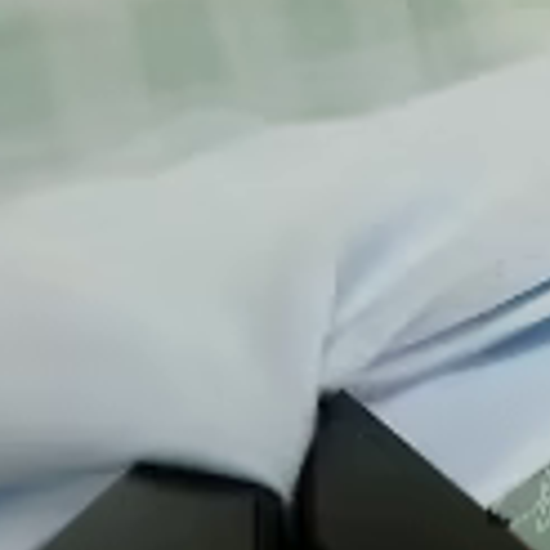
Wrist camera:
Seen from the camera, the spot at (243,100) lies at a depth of 44.7 centimeters.
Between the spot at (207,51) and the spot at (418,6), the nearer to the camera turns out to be the spot at (207,51).
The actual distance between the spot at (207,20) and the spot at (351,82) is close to 7.8 centimeters.
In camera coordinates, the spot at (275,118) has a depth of 45.7 centimeters.
